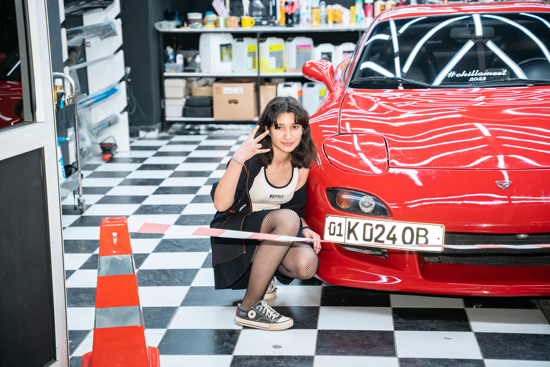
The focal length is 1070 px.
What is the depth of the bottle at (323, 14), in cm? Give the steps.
Endpoints: (322, 1), (323, 24)
Actual size ≈ 21.7 cm
Size in the image = √((323 − 322)² + (24 − 1)²) = 23 px
Distance from the camera = focal length × actual size / size in the image = 1070 × 21.7 / 23 = 1009.5 cm
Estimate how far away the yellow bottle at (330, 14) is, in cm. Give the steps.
Endpoints: (329, 4), (330, 24)
Actual size ≈ 18.7 cm
Size in the image = √((330 − 329)² + (24 − 4)²) = 20 px
Distance from the camera = focal length × actual size / size in the image = 1070 × 18.7 / 20 = 1000.5 cm
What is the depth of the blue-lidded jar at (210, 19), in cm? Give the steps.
Endpoints: (210, 11), (210, 27)
Actual size ≈ 15.6 cm
Size in the image = 27 − 11 = 16 px
Distance from the camera = focal length × actual size / size in the image = 1070 × 15.6 / 16 = 1043.2 cm
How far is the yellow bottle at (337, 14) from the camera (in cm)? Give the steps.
Endpoints: (337, 3), (337, 23)
Actual size ≈ 18.2 cm
Size in the image = 23 − 3 = 20 px
Distance from the camera = focal length × actual size / size in the image = 1070 × 18.2 / 20 = 973.7 cm
